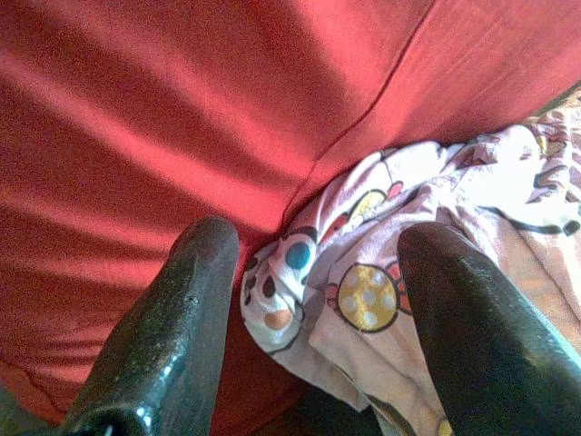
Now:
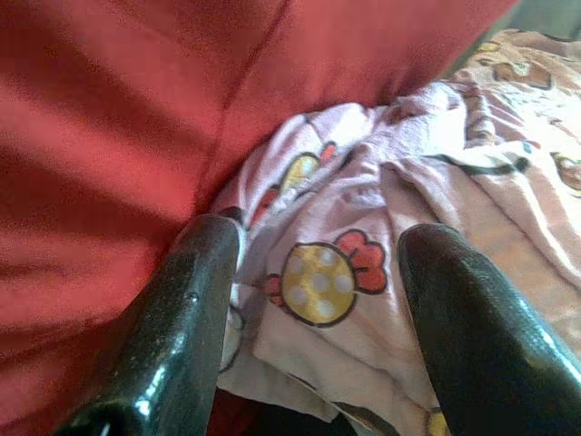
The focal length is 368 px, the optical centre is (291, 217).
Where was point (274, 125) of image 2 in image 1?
[354, 161]
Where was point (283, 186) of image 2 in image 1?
[352, 214]
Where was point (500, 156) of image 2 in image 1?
[551, 217]
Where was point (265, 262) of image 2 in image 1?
[328, 273]
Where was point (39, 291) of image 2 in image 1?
hidden
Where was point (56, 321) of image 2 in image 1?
hidden
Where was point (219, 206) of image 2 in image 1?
[299, 223]
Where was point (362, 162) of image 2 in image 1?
[423, 201]
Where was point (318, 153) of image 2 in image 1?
[386, 190]
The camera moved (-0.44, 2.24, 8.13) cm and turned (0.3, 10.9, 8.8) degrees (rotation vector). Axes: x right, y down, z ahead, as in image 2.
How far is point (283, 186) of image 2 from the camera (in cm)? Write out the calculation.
In image 1: (352, 214)
Lens distortion: small
Without the rotation = (352, 214) rotated by (-0.3, -10.9, -8.8) degrees = (281, 212)
Shift in y = 212 − 186 = 26 px
Pixels from centre = 212 − 217 = -5 px
Depth = (focal length × move down − pixels from centre × move ahead) / shift = (368 × 2.24 − (-5) × 8.13) / 26 = (824.32 − (-40.65)) / 26 = 864.97 / 26 = 33.3 cm
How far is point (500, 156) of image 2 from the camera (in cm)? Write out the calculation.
In image 1: (551, 217)
Lens distortion: small
Without the rotation = (551, 217) rotated by (-0.3, -10.9, -8.8) degrees = (455, 188)
Shift in x = 455 − 500 = -45 px
Pixels from centre = 455 − 291 = 164 px
Depth = (focal length × move right − pixels from centre × move ahead) / shift = (368 × (-0.44) − 164 × 8.13) / (-45) = (-161.92 − 1333.32) / (-45) = -1495.24 / (-45) = 33.2 cm
